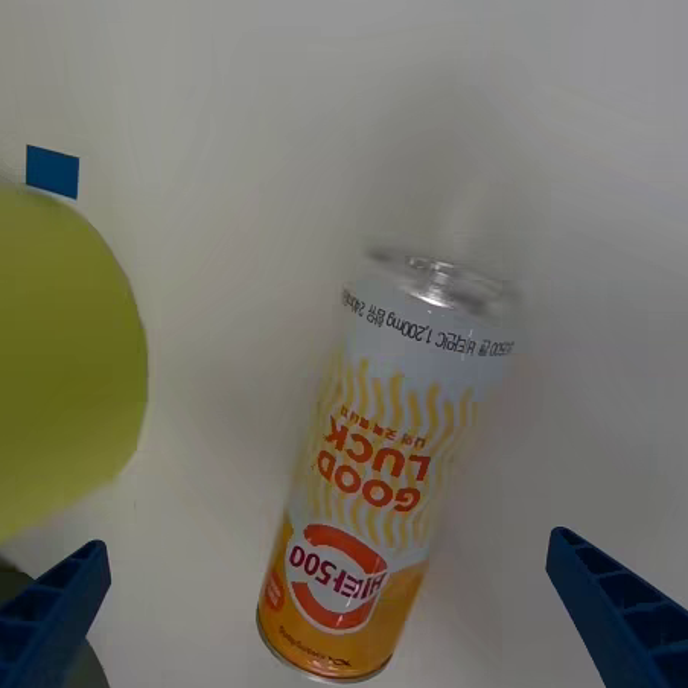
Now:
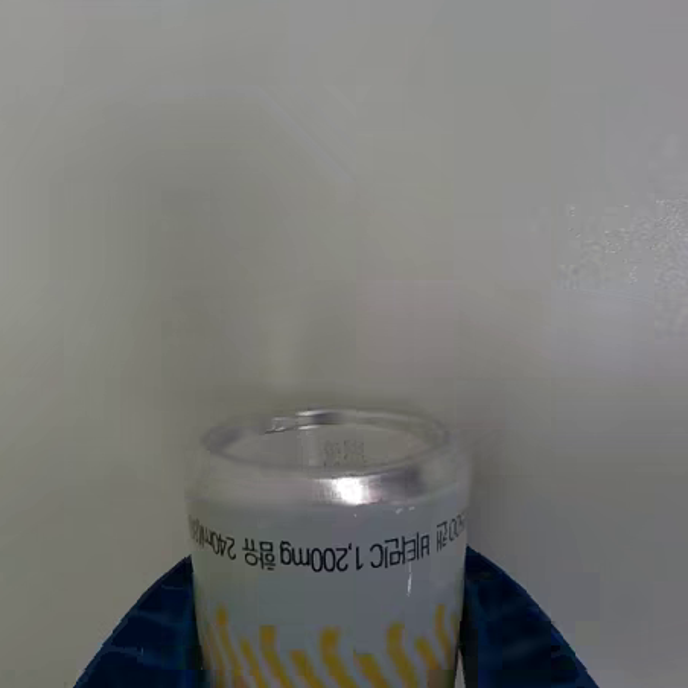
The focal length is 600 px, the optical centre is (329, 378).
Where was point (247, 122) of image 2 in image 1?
[382, 61]
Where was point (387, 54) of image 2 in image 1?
[482, 7]
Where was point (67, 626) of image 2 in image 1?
[238, 410]
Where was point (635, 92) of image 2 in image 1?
[670, 29]
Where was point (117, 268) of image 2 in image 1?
[290, 165]
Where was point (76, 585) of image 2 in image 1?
[246, 382]
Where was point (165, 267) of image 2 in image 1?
[320, 165]
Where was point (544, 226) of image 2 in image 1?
[585, 138]
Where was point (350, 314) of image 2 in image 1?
[439, 202]
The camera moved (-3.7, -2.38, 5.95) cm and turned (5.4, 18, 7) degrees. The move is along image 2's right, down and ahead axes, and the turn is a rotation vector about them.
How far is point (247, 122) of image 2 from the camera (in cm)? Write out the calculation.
In image 1: (382, 61)
Lens distortion: small
With the camera's turn undone = (382, 61) rotated by (-5.4, -18, -7) degrees = (157, 129)
Parallax in x = 157 - 247 = -90 px
Pixels from centre = 157 - 329 = -172 px
Depth = (focal length * move right - pixels from centre * move ahead) / parallax = (600 * (-3.7) - (-172) * 5.95) / (-90) = (-2220 - (-1023.4)) / (-90) = -1196.6 / (-90) = 13.3 cm
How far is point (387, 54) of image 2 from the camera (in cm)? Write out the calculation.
In image 1: (482, 7)
Lens distortion: small
With the camera's turn undone = (482, 7) rotated by (-5.4, -18, -7) degrees = (248, 83)
Parallax in x = 248 - 387 = -139 px
Pixels from centre = 248 - 329 = -81 px
Depth = (focal length * move right - pixels from centre * move ahead) / parallax = (600 * (-3.7) - (-81) * 5.95) / (-139) = (-2220 - (-481.95)) / (-139) = -1738.05 / (-139) = 12.5 cm
